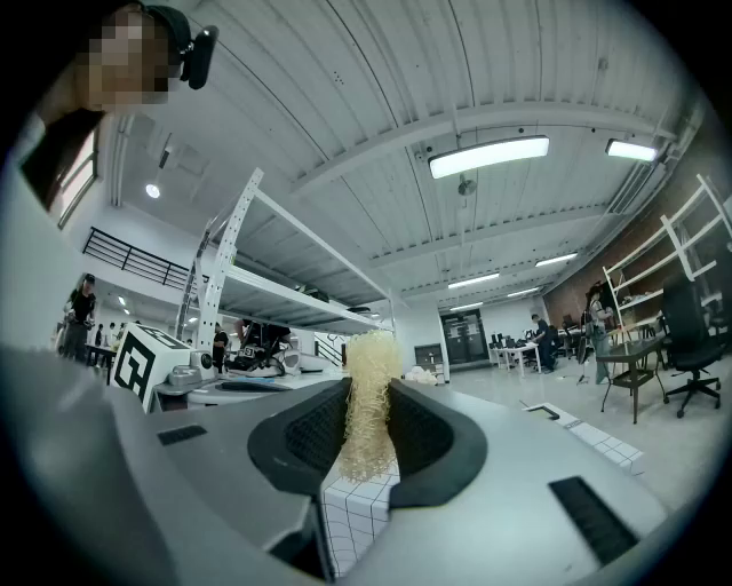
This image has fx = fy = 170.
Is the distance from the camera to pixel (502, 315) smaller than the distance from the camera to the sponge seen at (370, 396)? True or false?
False.

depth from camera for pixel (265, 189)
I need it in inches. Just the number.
54.9

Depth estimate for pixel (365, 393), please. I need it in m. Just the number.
0.095

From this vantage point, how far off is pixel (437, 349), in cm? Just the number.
487.5

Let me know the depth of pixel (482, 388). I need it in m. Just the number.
3.271

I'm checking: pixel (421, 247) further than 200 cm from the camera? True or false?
True.

